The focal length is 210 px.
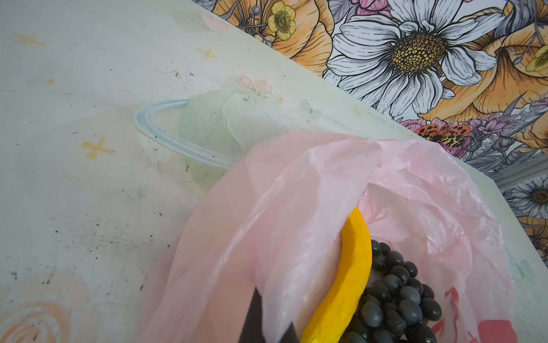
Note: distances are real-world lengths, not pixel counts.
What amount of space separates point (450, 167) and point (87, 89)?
0.40 m

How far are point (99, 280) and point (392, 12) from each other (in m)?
0.56

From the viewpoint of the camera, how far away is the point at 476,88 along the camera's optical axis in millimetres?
512

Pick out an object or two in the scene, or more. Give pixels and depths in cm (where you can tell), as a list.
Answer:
- banana (344,285): 21.7 cm
- bag (301,192)

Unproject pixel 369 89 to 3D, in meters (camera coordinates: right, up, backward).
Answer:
(0.232, 0.187, -0.533)

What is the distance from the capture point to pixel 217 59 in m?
0.34

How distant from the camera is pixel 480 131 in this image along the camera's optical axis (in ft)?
1.98

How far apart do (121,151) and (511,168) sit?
40.37 inches

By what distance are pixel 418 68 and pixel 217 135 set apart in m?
0.48

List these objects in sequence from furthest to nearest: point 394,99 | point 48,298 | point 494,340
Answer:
point 394,99, point 494,340, point 48,298

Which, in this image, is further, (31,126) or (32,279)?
(31,126)

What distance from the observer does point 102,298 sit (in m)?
0.15

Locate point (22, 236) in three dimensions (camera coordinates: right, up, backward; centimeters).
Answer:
(-17.3, -4.2, -14.4)

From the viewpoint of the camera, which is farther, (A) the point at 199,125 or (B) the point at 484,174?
(B) the point at 484,174

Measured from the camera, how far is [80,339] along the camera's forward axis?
0.13 meters

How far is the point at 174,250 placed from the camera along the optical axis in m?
0.18

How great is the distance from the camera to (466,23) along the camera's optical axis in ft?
1.37

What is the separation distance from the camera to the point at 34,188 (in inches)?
6.26
